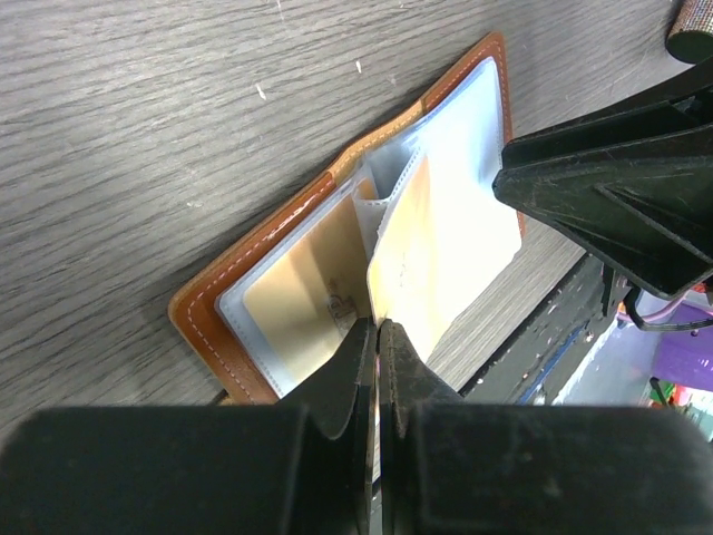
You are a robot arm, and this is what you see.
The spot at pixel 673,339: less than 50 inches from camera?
Yes.
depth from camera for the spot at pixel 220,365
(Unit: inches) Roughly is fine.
About 5 inches.
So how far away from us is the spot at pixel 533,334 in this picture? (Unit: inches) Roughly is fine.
About 12 inches.
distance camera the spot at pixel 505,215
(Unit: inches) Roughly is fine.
About 9 inches.
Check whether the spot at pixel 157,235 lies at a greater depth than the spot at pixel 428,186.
No.
